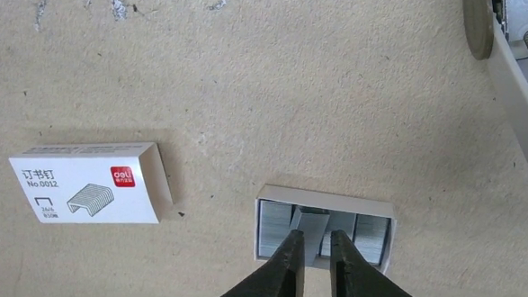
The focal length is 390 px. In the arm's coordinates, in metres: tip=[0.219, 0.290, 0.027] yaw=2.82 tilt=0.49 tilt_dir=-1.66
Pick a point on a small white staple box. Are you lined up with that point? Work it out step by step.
Small white staple box: pixel (93, 183)
Where the gripper would land: (319, 227)
Offset right in the image ≈ -0.089 m
Offset up in the image ≈ 0.019 m
Image right, in the arm's axes = (cos(yaw), sin(yaw)) = (cos(2.82), sin(2.82)) = (-0.949, 0.316)
Image up, in the arm's axes = (-sin(yaw), cos(yaw)) = (-0.316, -0.949)
Move = offset right × image right + offset up × image up = -0.089 × (-0.949, 0.316) + 0.019 × (-0.316, -0.949) = (0.078, -0.046) m
Target = tip + move = (0.219, 0.290) + (0.078, -0.046) = (0.297, 0.244) m
Distance to move = √(0.078² + (-0.046)²) = 0.091 m
Lined up (within 0.02 m)? 0.091 ≥ 0.02, so no
